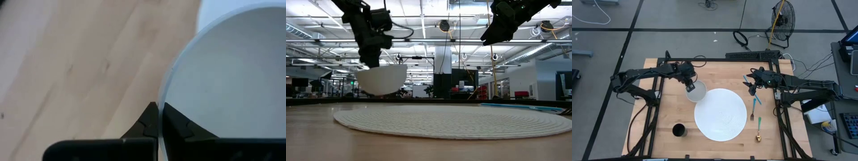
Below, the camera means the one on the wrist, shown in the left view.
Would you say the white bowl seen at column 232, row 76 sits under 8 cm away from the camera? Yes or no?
no
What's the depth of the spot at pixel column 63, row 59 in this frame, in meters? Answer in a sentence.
The spot at pixel column 63, row 59 is at a depth of 0.197 m.
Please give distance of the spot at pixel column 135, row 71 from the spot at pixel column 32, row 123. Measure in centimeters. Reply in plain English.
Straight-line distance, the spot at pixel column 135, row 71 to the spot at pixel column 32, row 123: 15.3 cm.
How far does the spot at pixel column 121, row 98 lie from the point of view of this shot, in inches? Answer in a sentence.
The estimated depth of the spot at pixel column 121, row 98 from the camera is 7.9 in.
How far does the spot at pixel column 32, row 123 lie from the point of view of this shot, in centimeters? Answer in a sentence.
In this image, the depth of the spot at pixel column 32, row 123 is roughly 19.0 cm.
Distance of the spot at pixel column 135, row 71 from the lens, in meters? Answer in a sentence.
The camera sees the spot at pixel column 135, row 71 at a depth of 0.204 m.
